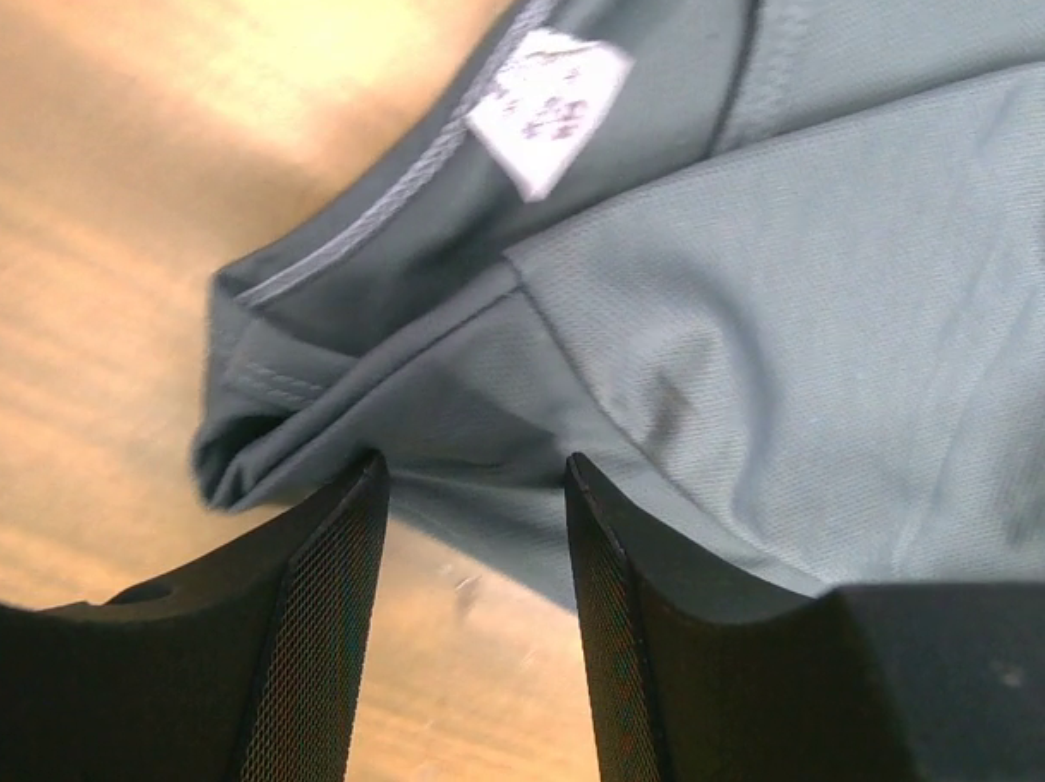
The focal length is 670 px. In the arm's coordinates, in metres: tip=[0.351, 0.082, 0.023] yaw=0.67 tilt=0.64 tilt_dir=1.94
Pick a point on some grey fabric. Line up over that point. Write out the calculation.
Grey fabric: pixel (783, 328)
Going straight down, the gripper lands at: (468, 461)
Gap right in the image: about 0.080 m
Gap up in the image: about 0.026 m
Image right, in the arm's axes = (cos(yaw), sin(yaw)) = (cos(0.67), sin(0.67)) = (0.784, 0.621)
Image up, in the arm's axes = (-sin(yaw), cos(yaw)) = (-0.621, 0.784)
Move = gap right * image right + gap up * image up = 0.080 * (0.784, 0.621) + 0.026 * (-0.621, 0.784) = (0.047, 0.070) m
Goal = tip + move = (0.351, 0.082) + (0.047, 0.070) = (0.398, 0.152) m
Length of the move = sqrt(0.047^2 + 0.070^2) = 0.084 m
Lined up to begin with (within 0.02 m)? 0.084 >= 0.02, so no
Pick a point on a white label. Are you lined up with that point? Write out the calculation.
White label: pixel (551, 96)
Going straight down, the gripper lands at: (468, 461)
Gap right in the image: about 0.019 m
Gap up in the image: about 0.078 m
Image right, in the arm's axes = (cos(yaw), sin(yaw)) = (cos(0.67), sin(0.67)) = (0.784, 0.621)
Image up, in the arm's axes = (-sin(yaw), cos(yaw)) = (-0.621, 0.784)
Move = gap right * image right + gap up * image up = 0.019 * (0.784, 0.621) + 0.078 * (-0.621, 0.784) = (-0.034, 0.073) m
Goal = tip + move = (0.351, 0.082) + (-0.034, 0.073) = (0.317, 0.155) m
Length of the move = sqrt((-0.034)^2 + 0.073^2) = 0.081 m
Lined up (within 0.02 m)? 0.081 >= 0.02, so no
